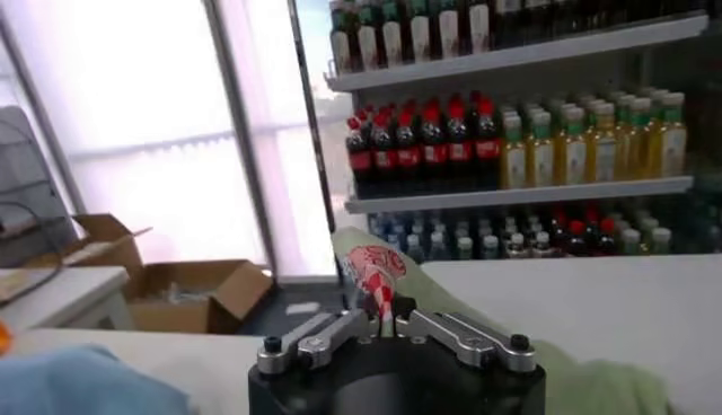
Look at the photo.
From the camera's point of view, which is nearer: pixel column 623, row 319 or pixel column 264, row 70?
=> pixel column 623, row 319
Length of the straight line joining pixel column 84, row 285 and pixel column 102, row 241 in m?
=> around 1.435 meters
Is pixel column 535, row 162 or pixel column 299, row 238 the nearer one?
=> pixel column 535, row 162
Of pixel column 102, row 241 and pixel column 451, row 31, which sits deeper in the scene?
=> pixel column 102, row 241
